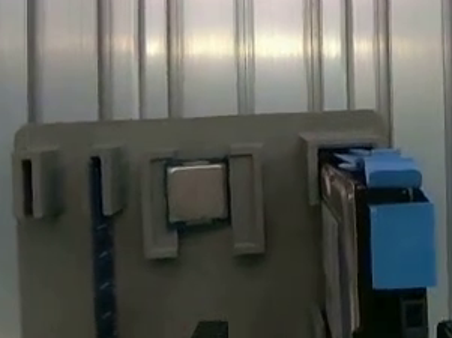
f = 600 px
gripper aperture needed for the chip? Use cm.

3.3 centimeters

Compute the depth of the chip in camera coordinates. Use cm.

32.3 centimeters

